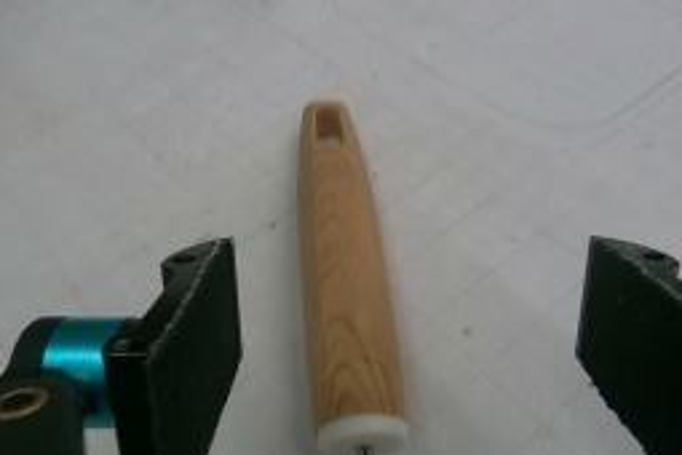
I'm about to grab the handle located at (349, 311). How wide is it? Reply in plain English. Somewhere near 21 millimeters.
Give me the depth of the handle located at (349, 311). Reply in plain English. The handle located at (349, 311) sits about 140 millimeters away.
